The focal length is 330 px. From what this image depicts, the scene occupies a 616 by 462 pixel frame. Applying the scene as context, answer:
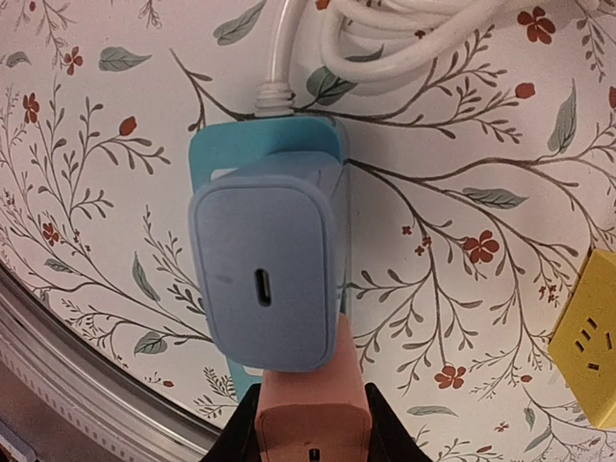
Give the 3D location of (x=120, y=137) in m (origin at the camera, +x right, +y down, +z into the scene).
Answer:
(-0.088, -0.043, 0.132)

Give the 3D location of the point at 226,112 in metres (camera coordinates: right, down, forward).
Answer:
(-0.033, -0.046, 0.122)

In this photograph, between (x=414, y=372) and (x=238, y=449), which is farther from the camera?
(x=414, y=372)

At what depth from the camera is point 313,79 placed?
0.113 m

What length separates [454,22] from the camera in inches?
3.78

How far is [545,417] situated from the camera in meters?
0.152

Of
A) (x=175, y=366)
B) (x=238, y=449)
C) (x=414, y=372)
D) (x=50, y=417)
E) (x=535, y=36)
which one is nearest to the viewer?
(x=238, y=449)

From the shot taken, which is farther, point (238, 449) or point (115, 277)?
point (115, 277)

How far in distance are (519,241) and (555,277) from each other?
0.031 m

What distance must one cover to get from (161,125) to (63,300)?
148 millimetres

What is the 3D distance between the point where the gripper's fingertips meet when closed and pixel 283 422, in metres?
0.032

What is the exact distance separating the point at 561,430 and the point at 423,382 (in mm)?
137

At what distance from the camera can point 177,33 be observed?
113 millimetres

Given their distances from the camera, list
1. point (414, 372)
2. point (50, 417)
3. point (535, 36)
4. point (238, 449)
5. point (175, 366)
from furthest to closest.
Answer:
1. point (50, 417)
2. point (175, 366)
3. point (414, 372)
4. point (535, 36)
5. point (238, 449)

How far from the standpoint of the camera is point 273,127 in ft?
0.294

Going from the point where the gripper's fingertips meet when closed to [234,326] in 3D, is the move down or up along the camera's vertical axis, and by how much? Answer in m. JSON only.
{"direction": "up", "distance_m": 0.033}

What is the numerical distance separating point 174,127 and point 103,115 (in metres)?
0.043

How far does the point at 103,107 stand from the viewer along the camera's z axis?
0.128 meters

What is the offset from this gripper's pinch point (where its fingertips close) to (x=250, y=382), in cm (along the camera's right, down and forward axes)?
(-2.5, 1.0, 3.0)

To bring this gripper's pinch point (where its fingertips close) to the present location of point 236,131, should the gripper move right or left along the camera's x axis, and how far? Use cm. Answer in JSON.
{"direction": "left", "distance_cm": 2.3}

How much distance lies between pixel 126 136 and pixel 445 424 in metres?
0.232

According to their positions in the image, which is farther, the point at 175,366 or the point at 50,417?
the point at 50,417

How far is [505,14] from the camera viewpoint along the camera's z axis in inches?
3.63

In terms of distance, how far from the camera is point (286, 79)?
11.4 cm

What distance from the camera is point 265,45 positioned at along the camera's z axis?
11.1 cm

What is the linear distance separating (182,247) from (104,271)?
0.198ft

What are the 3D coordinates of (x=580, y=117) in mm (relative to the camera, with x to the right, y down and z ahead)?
(113, -46, 99)
